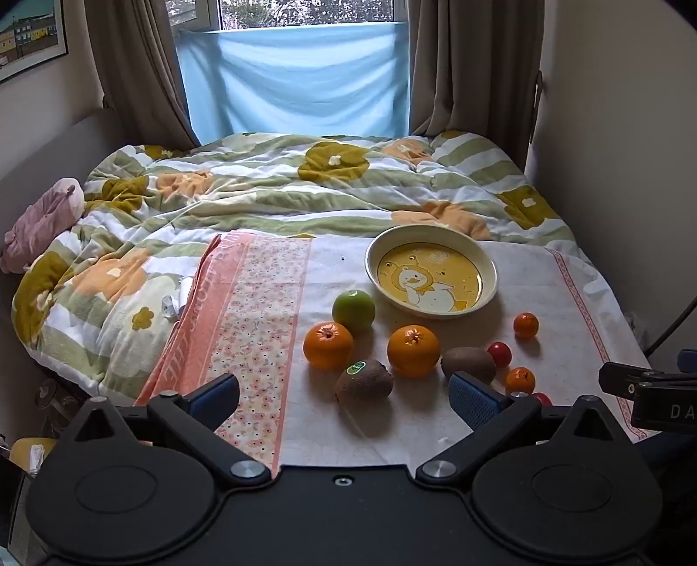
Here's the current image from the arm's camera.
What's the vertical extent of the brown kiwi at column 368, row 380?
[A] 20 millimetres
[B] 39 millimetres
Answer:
[B] 39 millimetres
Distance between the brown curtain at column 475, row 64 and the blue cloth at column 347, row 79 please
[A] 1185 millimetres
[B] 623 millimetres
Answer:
[B] 623 millimetres
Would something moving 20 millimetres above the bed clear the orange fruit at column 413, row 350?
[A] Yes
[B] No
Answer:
[B] No
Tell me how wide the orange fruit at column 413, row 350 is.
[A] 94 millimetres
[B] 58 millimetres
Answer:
[B] 58 millimetres
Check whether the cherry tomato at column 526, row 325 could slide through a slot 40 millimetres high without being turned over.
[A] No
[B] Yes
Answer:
[B] Yes
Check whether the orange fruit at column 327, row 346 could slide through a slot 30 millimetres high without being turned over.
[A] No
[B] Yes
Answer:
[A] No
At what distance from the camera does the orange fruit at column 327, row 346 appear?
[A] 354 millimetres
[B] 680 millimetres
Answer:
[A] 354 millimetres
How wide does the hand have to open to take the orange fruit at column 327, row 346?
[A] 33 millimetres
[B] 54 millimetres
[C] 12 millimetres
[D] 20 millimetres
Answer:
[B] 54 millimetres
